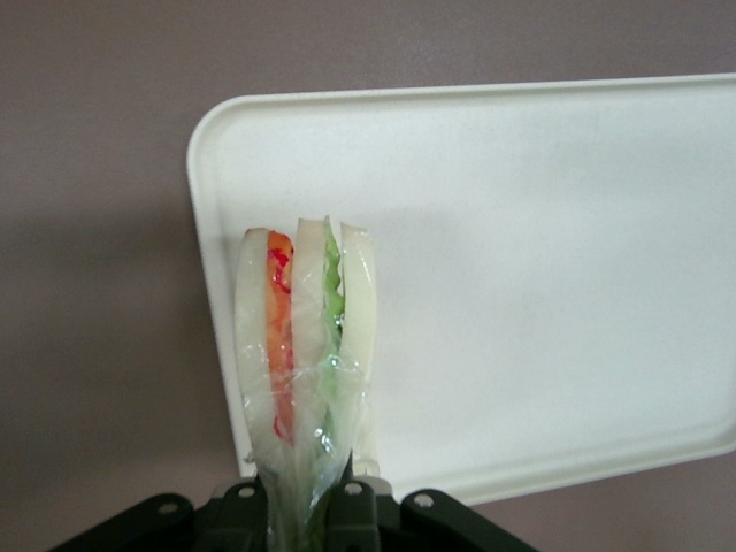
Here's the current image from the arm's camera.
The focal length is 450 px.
Please estimate how far the sandwich at (305, 334) lies from the surface at (312, 485). Use cm. A rough figure will do.
4 centimeters
Which one is closer to the lens, the sandwich at (305, 334) or the surface at (400, 230), in this image?
The sandwich at (305, 334)
the depth at the surface at (597, 292), in cm? A rough figure will do.
29 centimeters
How far into the scene is the surface at (424, 412), counting from the camera, in cm? A rough figure will do.
29 centimeters
Camera distance of the surface at (312, 485), in cm? A rough figure will do.
12 centimeters
From the camera's viewpoint, is the surface at (177, 194) closer in than the surface at (588, 174)?
Yes
Estimate how far from the lens the surface at (546, 223) is. Use cm. A rough figure will do.
28 centimeters
